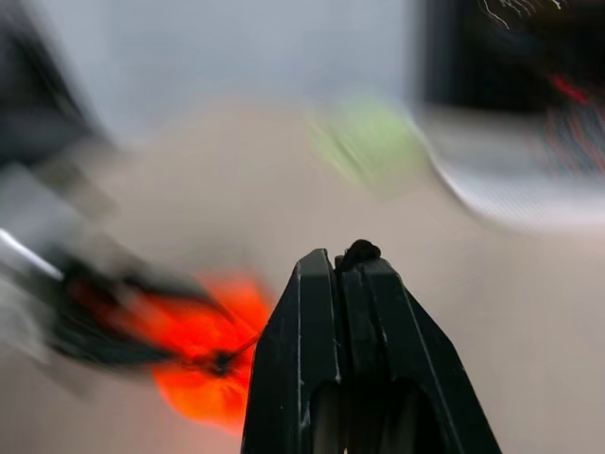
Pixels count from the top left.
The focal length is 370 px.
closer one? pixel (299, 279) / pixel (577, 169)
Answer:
pixel (299, 279)
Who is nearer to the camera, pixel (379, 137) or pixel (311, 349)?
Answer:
pixel (311, 349)
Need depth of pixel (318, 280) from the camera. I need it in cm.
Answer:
7.5
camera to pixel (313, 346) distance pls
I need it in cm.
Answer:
6.1
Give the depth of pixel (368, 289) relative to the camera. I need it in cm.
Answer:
7.2
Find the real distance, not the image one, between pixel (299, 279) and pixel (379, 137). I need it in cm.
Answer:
44.6
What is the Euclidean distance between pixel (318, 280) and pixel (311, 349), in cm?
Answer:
1.7
